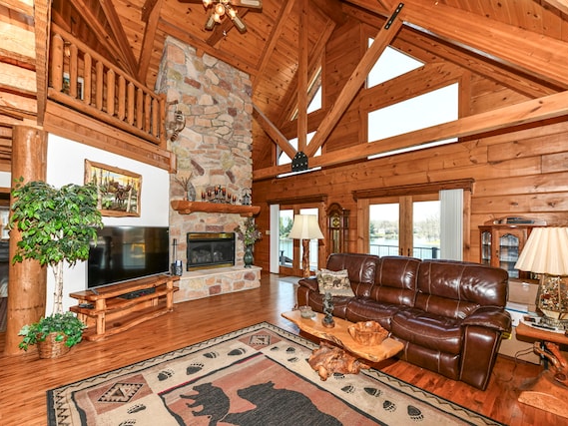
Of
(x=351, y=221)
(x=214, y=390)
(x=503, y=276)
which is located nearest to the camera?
(x=214, y=390)

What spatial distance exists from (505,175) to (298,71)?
174 inches

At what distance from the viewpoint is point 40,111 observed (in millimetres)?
2739

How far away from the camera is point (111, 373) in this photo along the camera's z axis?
2552 millimetres

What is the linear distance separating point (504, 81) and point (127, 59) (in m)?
6.73

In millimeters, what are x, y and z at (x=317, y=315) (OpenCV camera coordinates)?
(389, 1186, 3150)

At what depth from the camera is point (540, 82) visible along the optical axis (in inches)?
144

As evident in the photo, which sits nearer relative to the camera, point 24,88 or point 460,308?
point 24,88

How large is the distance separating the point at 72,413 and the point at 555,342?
12.5 ft

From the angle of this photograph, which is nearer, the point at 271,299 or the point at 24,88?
the point at 24,88

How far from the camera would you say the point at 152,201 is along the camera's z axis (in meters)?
4.70

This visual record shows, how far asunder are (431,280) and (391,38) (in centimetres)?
399

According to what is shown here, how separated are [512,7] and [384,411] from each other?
4034 mm

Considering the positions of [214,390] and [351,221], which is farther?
[351,221]

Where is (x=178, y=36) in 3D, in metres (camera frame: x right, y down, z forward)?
(-2.01, -3.35, 5.12)

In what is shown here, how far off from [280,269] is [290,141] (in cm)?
374

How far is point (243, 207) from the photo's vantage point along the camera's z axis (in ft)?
19.4

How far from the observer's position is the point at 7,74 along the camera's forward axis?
7.36 feet

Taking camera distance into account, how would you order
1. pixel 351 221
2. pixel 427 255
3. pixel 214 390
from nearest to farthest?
pixel 214 390, pixel 427 255, pixel 351 221

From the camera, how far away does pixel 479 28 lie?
10.6 feet

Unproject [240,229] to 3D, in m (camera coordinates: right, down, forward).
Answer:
(-0.99, 0.38, 6.07)

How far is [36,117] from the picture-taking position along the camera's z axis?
2924mm

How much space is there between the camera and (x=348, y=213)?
6.24m
